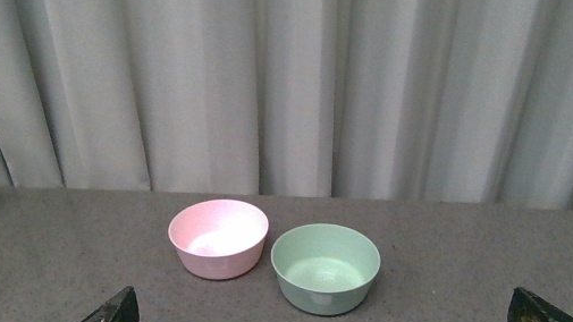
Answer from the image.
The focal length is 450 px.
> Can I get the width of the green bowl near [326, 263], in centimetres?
11.4
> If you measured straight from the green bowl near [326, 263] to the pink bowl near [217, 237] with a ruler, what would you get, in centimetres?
15.1
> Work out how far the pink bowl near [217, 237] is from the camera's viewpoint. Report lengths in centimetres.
60.0
